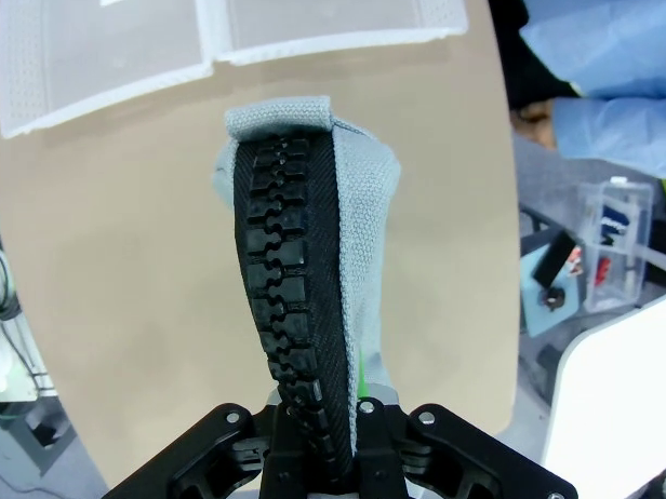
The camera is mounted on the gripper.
The range from the camera to pixel (473,49) is 0.36 m.
The distance between the lens and the pouch located at (307,247) is 0.08 m.
The distance from the camera to pixel (218,377) comes out to 0.41 m.
